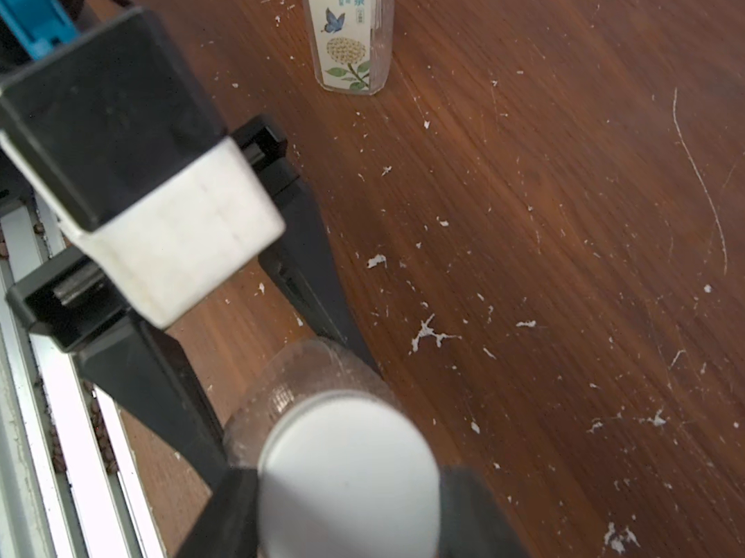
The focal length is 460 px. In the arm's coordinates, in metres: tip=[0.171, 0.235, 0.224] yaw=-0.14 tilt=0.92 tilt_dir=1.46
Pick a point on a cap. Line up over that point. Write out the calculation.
Cap: at (351, 520)
Spot straight below the gripper: (331, 494)
Gap right in the picture ~ 0.004 m
Gap up in the picture ~ -0.005 m
Picture right, in the arm's axes = (cos(yaw), sin(yaw)) = (cos(-0.14), sin(-0.14)) = (0.990, -0.140)
Picture up, in the arm's axes = (-sin(yaw), cos(yaw)) = (0.140, 0.990)
Move = gap right * picture right + gap up * picture up = 0.004 * (0.990, -0.140) + (-0.005) * (0.140, 0.990) = (0.003, -0.006) m
New position = tip + move = (0.171, 0.235) + (0.003, -0.006) = (0.174, 0.229) m
Distance to move = sqrt(0.003**2 + (-0.006)**2) = 0.007 m
Lined up to begin with (within 0.02 m)? 0.007 < 0.02, so yes
